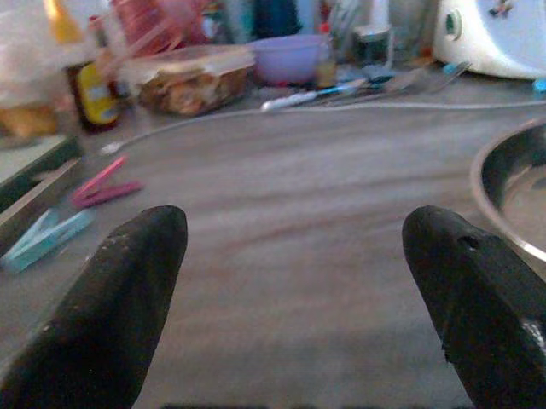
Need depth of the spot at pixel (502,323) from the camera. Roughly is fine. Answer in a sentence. The spot at pixel (502,323) lies at roughly 6 centimetres from the camera.
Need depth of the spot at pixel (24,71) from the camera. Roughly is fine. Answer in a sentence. The spot at pixel (24,71) lies at roughly 36 centimetres from the camera.
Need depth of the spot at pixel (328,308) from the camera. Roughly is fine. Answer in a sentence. The spot at pixel (328,308) lies at roughly 16 centimetres from the camera.
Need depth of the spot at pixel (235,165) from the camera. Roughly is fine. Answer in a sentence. The spot at pixel (235,165) lies at roughly 29 centimetres from the camera.
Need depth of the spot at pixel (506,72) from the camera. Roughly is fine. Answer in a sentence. The spot at pixel (506,72) lies at roughly 38 centimetres from the camera.
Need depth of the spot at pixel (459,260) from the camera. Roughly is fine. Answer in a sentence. The spot at pixel (459,260) lies at roughly 7 centimetres from the camera.
